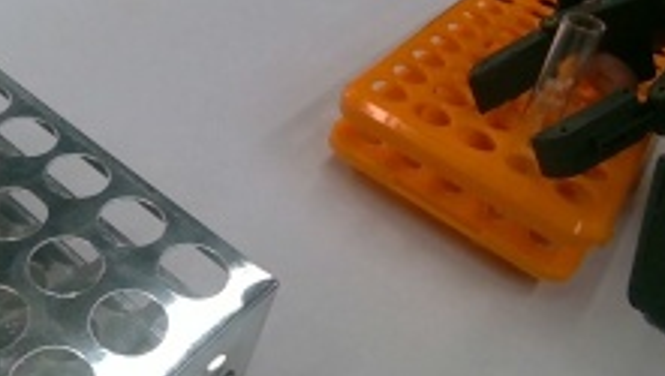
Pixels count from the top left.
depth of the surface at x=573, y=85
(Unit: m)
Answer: 0.291
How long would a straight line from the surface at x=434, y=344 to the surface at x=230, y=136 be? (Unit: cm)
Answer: 14.0
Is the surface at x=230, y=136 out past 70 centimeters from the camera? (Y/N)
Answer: N
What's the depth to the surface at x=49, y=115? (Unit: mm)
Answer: 197
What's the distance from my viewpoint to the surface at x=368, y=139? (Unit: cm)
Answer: 31.8
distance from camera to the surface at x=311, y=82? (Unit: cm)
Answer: 38.5
